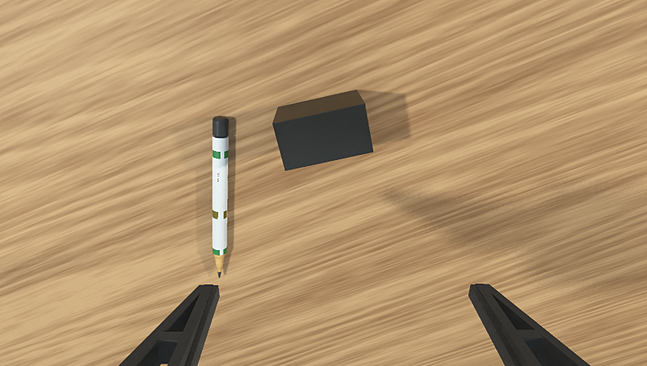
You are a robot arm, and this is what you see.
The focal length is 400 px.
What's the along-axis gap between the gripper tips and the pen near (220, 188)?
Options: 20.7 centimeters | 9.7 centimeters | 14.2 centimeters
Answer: 9.7 centimeters
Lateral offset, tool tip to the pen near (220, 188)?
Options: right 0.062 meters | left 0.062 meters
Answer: left 0.062 meters
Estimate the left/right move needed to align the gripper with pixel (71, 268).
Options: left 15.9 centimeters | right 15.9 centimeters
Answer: left 15.9 centimeters
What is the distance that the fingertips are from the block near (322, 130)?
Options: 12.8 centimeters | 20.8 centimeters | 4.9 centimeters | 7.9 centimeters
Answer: 7.9 centimeters
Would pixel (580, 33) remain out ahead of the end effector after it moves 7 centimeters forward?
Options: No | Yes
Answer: Yes
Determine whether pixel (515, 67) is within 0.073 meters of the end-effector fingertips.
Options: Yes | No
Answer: No
